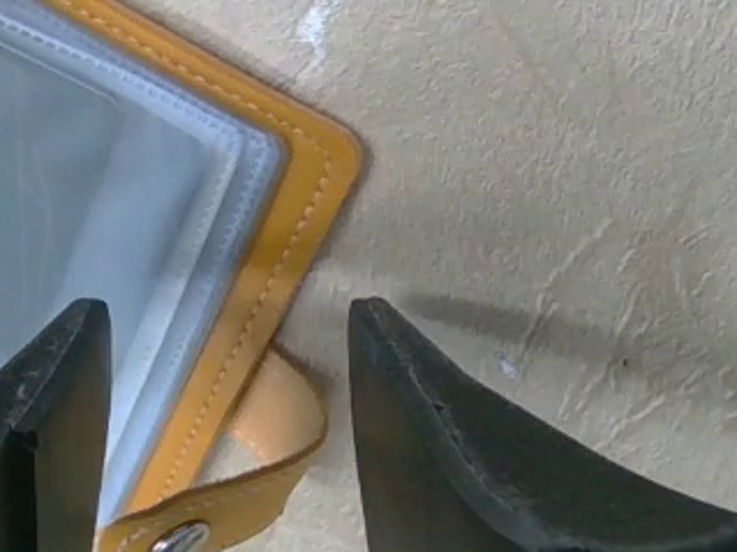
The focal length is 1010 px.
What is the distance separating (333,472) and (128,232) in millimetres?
57

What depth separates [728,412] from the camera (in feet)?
0.50

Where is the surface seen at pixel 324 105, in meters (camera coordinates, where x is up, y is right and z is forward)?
(0.025, -0.007, 0.148)

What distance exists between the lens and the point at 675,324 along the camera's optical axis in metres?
0.15

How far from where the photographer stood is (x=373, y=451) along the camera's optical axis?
0.12 m

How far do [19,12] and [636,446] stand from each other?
115 mm

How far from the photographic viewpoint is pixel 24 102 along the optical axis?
0.499ft

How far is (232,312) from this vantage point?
16.2 cm

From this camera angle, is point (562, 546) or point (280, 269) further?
point (280, 269)

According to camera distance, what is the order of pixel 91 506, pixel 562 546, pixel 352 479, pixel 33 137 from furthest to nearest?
pixel 352 479 → pixel 33 137 → pixel 91 506 → pixel 562 546

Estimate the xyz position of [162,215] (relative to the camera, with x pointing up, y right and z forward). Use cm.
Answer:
(1.0, -3.3, 15.5)

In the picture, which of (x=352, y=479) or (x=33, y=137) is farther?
(x=352, y=479)

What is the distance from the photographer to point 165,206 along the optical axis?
0.15 metres

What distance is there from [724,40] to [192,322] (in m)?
0.09

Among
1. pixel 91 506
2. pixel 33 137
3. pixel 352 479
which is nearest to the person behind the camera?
pixel 91 506

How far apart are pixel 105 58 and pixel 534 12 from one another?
0.06 m

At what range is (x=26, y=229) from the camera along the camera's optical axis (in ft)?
0.53

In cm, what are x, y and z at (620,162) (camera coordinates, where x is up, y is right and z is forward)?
(1.5, 3.3, 13.9)

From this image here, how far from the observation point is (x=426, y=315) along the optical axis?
159 mm

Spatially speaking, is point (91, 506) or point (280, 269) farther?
point (280, 269)

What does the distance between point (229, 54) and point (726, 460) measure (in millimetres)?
94

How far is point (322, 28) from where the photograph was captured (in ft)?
0.47

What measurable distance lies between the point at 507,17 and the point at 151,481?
0.10 metres
